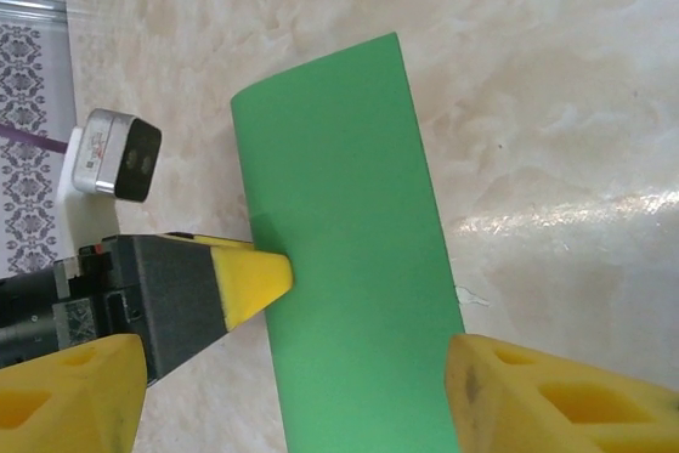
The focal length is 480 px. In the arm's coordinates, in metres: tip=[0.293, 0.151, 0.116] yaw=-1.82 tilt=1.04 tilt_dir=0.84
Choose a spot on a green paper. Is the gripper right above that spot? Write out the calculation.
Green paper: at (334, 169)
Spot straight below the gripper: (569, 279)
Gap right in the image ≈ -0.094 m
Gap up in the image ≈ 0.034 m
Image right, in the arm's axes = (cos(yaw), sin(yaw)) = (cos(-1.82), sin(-1.82)) = (-0.247, -0.969)
Image up, in the arm's axes = (-sin(yaw), cos(yaw)) = (0.969, -0.247)
Move = gap right × image right + gap up × image up = -0.094 × (-0.247, -0.969) + 0.034 × (0.969, -0.247) = (0.056, 0.083) m
Target = tip + move = (0.293, 0.151) + (0.056, 0.083) = (0.349, 0.234) m
Length of the move = √(0.056² + 0.083²) = 0.100 m
Lined up (within 0.02 m)? 0.100 ≥ 0.02, so no
